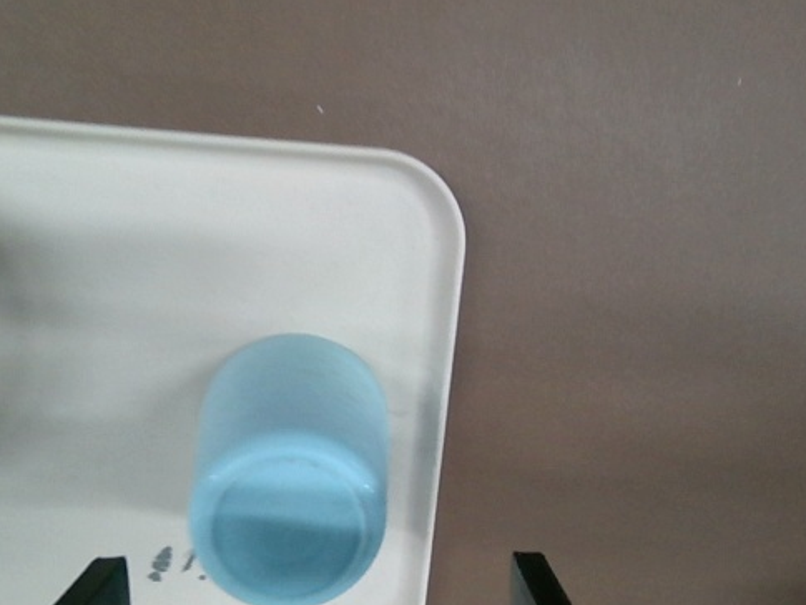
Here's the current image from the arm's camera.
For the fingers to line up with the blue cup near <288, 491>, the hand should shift 1.0 centimeters to the left.
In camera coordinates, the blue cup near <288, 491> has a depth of 17.3 centimeters.
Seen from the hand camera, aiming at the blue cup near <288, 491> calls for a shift up.
